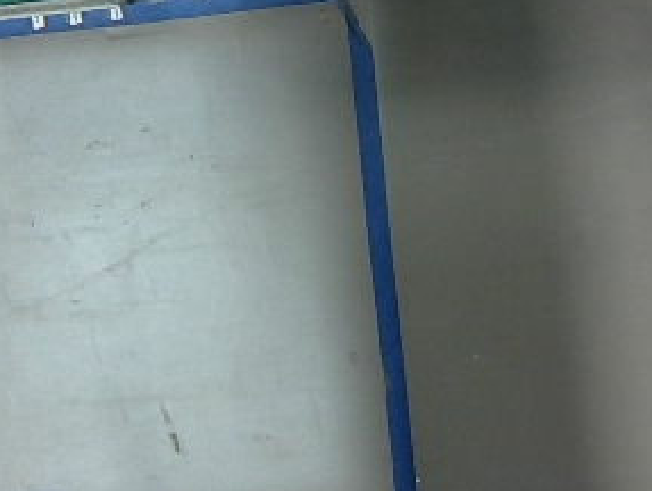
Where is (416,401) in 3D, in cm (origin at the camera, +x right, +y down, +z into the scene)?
(4.1, 7.0, 48.8)

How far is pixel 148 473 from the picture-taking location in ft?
1.616

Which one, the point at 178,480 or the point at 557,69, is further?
the point at 178,480

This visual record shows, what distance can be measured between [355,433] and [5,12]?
244 mm

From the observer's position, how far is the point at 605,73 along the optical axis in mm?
452

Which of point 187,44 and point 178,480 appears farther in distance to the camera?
point 178,480

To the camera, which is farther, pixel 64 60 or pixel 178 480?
pixel 178 480

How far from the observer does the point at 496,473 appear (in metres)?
0.499

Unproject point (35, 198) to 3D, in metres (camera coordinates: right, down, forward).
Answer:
(-0.127, -0.020, 0.457)

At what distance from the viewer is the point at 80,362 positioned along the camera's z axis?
0.477 meters

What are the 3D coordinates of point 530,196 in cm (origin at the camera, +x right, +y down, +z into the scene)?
(9.0, -2.2, 46.5)

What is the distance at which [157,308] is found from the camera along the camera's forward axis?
1.548 ft

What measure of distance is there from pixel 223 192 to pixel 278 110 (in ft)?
0.142

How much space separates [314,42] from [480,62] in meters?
0.072

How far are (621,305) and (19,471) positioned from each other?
11.12 inches

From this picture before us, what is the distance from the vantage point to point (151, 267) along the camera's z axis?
0.467 meters

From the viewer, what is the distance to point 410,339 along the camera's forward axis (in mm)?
480

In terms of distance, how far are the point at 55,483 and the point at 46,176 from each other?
143mm

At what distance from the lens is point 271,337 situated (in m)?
0.477

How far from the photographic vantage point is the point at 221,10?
17.23 inches

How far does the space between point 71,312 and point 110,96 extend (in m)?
0.099
